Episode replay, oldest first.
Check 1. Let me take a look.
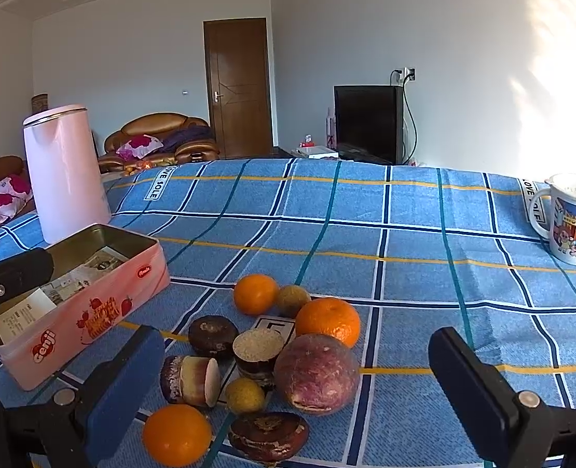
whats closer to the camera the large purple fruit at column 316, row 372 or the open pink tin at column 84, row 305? the large purple fruit
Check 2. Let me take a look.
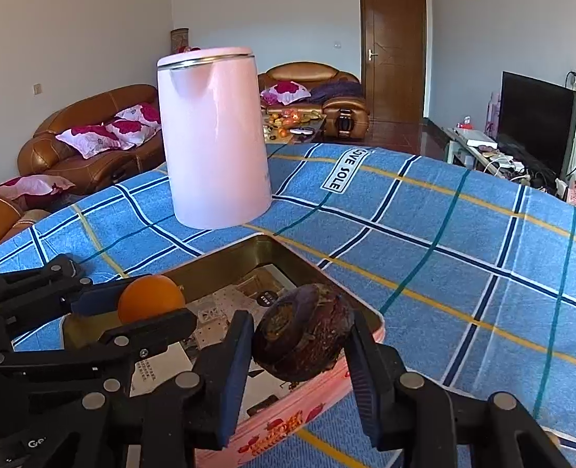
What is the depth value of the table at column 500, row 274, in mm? 271 millimeters
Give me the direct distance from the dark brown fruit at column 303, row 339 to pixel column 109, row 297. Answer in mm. 129 millimeters
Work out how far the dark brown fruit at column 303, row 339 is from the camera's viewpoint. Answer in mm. 96 millimeters
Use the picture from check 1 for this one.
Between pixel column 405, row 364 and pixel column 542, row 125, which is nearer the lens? pixel column 405, row 364
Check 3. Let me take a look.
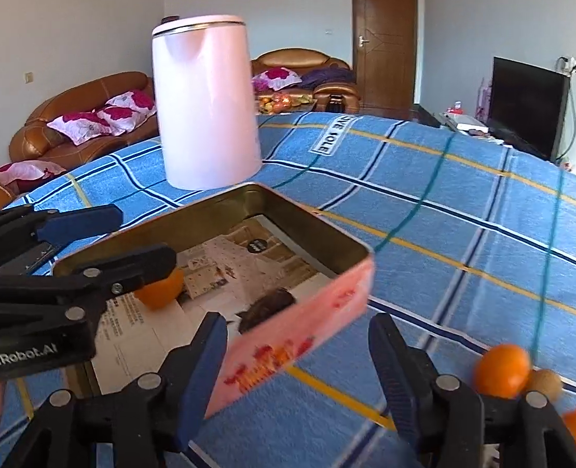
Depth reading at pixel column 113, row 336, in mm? 200 millimeters
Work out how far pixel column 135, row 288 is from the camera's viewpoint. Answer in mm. 125 millimeters
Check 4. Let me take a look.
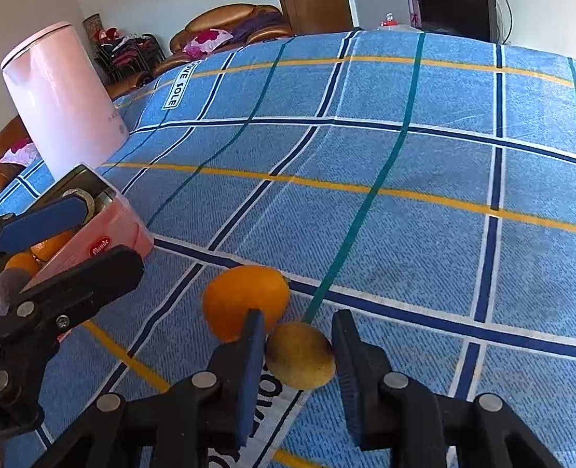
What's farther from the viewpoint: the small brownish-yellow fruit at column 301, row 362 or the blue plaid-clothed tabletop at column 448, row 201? the blue plaid-clothed tabletop
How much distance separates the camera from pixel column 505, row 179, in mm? 174 millimeters
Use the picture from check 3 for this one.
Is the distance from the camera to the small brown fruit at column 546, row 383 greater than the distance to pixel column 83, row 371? no
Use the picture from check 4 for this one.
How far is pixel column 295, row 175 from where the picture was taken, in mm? 229 millimeters
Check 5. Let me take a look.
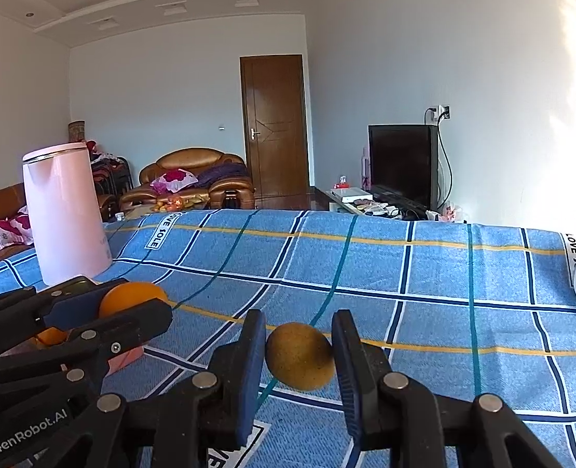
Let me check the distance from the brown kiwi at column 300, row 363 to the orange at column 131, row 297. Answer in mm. 95 millimeters
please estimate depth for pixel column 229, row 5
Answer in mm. 3374 millimeters
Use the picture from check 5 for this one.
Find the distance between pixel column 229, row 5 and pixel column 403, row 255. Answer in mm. 4372 millimeters
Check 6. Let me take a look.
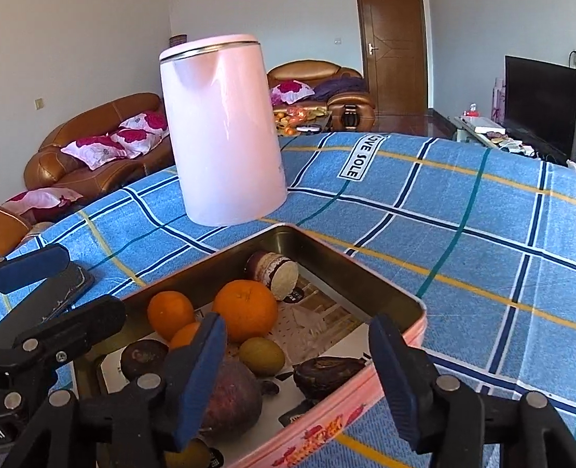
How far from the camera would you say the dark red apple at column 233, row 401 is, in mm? 138 millimeters
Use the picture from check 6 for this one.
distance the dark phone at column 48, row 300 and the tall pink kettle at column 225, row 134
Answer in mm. 269 millimeters
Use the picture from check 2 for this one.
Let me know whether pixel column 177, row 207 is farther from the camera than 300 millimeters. yes
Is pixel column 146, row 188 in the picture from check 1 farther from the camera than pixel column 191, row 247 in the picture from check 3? yes
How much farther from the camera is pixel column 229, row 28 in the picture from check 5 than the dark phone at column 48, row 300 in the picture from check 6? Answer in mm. 3483 millimeters
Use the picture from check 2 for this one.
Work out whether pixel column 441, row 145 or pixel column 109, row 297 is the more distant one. pixel column 441, row 145
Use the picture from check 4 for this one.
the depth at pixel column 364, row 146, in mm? 234 millimeters
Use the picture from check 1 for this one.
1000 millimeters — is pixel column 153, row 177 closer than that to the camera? yes
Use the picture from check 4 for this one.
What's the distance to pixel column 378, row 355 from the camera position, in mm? 88 millimeters
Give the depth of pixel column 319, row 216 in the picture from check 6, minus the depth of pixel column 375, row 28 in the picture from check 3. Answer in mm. -3074 millimeters
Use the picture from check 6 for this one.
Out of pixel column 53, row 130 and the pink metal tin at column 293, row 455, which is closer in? the pink metal tin at column 293, row 455
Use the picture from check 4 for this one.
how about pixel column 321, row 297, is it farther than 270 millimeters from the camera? no
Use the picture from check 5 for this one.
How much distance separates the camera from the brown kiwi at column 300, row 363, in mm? 107 millimeters
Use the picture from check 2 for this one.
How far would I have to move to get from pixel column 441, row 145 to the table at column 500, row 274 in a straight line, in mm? 3482 millimeters
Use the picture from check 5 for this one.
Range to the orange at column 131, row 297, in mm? 148 millimeters
